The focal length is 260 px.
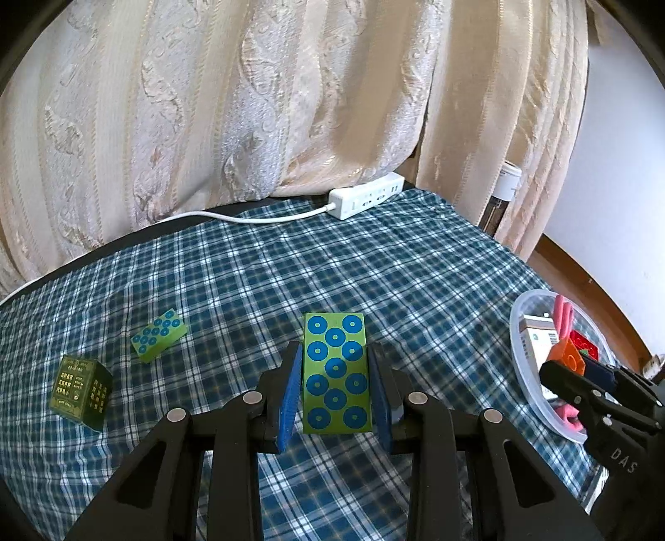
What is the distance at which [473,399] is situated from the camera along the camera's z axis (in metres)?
0.20

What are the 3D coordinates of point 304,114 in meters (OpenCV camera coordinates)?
(-0.043, -0.249, 0.322)

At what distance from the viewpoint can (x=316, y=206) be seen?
42.8 cm

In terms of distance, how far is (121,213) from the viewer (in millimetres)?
297

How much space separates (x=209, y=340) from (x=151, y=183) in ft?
0.89

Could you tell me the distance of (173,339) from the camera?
0.21 m

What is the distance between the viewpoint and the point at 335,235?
1.208 feet

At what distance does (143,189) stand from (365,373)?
40.2 cm

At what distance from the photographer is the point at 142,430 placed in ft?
0.47

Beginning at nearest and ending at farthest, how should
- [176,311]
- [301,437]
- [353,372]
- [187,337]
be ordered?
[353,372] < [301,437] < [187,337] < [176,311]

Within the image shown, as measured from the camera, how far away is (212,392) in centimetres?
18.7

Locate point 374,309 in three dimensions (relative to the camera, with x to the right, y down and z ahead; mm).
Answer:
(44, 30, 273)

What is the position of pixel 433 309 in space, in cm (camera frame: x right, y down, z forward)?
(11.4, 3.2, 27.5)

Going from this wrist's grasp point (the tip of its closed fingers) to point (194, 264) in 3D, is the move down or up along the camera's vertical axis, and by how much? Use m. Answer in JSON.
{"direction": "up", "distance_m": 0.057}

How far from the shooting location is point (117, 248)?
309 millimetres

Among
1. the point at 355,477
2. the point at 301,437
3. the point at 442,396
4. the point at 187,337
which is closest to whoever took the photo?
the point at 355,477

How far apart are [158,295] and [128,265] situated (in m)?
0.10

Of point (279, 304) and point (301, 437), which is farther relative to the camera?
point (279, 304)

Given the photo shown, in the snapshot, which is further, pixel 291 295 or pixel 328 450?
pixel 291 295

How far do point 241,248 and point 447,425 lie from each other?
0.32 metres

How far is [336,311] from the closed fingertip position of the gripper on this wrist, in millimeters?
136

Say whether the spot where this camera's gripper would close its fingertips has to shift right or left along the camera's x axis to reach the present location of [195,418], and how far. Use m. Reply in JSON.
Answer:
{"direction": "left", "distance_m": 0.045}

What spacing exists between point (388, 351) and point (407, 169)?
18.87 inches

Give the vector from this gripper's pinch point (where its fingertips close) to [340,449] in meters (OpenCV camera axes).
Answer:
(0.006, 0.093, 0.035)

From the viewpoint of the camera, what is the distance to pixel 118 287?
0.25 m

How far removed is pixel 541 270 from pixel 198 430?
247.2 centimetres

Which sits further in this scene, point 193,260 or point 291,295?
point 193,260
